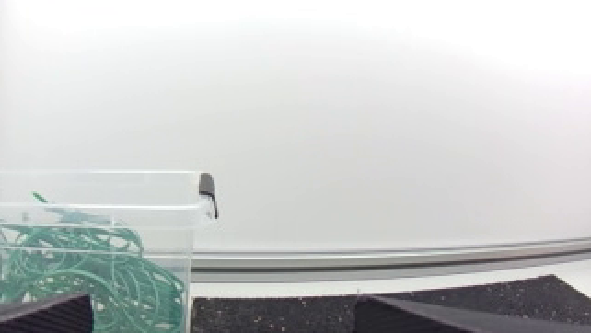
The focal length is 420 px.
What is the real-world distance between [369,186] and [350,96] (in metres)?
0.145

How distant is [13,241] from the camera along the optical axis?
26.6 cm

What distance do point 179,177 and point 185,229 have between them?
7.09 inches

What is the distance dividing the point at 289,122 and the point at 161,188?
0.242 meters

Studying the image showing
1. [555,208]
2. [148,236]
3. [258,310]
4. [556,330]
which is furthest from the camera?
[555,208]

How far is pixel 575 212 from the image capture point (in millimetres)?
780

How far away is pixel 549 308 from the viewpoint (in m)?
0.495

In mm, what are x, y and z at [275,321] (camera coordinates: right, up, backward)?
(-19, -175, -452)

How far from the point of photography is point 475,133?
696 millimetres

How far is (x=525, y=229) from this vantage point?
750mm

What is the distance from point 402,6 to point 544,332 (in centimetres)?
66.4

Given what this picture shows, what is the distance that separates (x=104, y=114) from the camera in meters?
0.566

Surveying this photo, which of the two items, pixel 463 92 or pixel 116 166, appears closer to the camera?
pixel 116 166

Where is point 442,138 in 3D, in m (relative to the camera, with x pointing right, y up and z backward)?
(0.253, 0.049, -0.683)

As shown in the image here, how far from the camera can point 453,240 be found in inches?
28.11

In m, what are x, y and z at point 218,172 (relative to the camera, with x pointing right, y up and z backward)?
(-0.114, -0.008, -0.613)

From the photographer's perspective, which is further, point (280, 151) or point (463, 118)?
point (463, 118)

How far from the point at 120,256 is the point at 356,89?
459 millimetres

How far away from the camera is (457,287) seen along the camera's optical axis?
22.63 inches

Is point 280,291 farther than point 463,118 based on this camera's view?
No

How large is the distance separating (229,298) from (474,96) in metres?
0.527

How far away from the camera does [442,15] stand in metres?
0.654

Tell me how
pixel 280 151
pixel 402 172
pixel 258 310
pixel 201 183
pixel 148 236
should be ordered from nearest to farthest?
1. pixel 148 236
2. pixel 201 183
3. pixel 258 310
4. pixel 280 151
5. pixel 402 172
